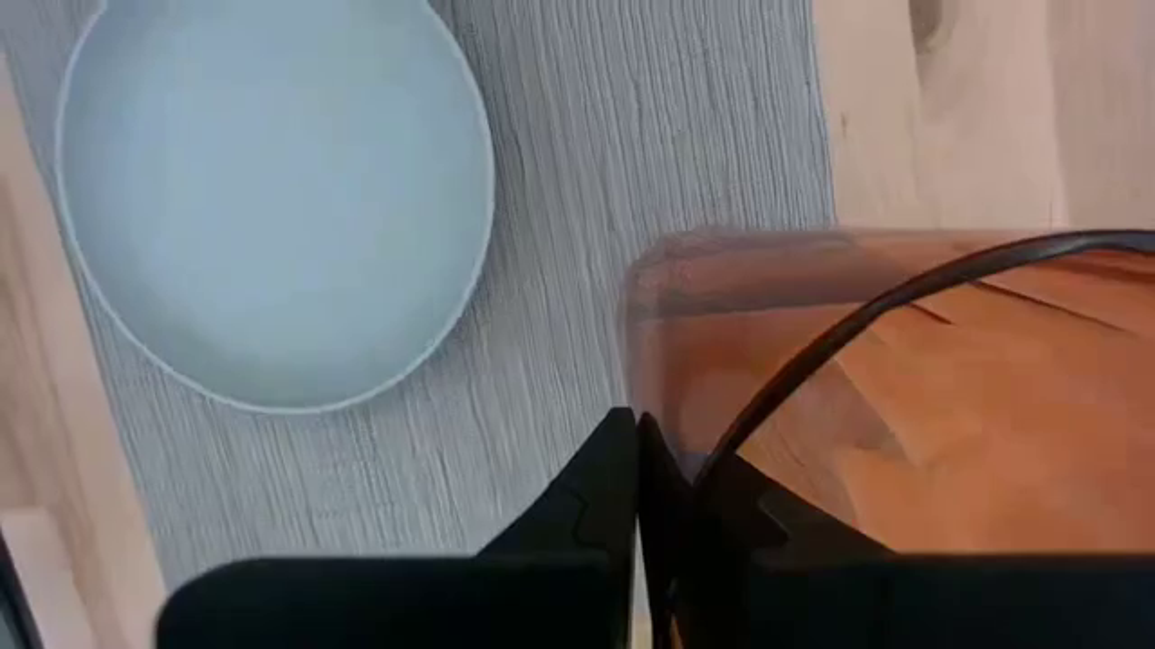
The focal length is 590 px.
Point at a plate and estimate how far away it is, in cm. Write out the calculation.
Location: (275, 152)
Endpoints: (60, 206), (491, 206)
Size in pixels = 491 - 60 = 431 px
Actual size ~ 19.4 cm
Depth = focal length * actual size / size in pixels = 590 * 19.4 / 431 = 26.6 cm
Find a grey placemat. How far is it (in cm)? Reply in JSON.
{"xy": [652, 92], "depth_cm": 23.7}
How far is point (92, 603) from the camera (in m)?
0.317
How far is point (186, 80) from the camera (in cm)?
26.2
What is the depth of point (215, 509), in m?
0.295
